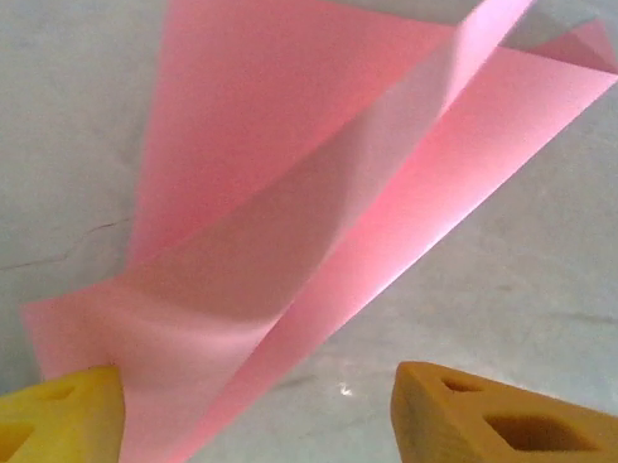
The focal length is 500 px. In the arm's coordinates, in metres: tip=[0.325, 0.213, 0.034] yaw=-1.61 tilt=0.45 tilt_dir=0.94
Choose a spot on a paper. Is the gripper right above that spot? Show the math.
Paper: pixel (268, 153)
Where the gripper would land: (300, 328)
Offset right in the picture: about -0.007 m
Offset up in the picture: about 0.042 m
Picture right, in the arm's axes = (cos(yaw), sin(yaw)) = (cos(-1.61), sin(-1.61)) = (-0.039, -0.999)
Picture up, in the arm's axes = (-sin(yaw), cos(yaw)) = (0.999, -0.039)
Move = offset right * picture right + offset up * picture up = -0.007 * (-0.039, -0.999) + 0.042 * (0.999, -0.039) = (0.042, 0.005) m
New position = tip + move = (0.325, 0.213) + (0.042, 0.005) = (0.367, 0.218) m
Length of the move = sqrt(0.042^2 + 0.005^2) = 0.042 m
Lined up (within 0.02 m)? 0.042 >= 0.02, so no
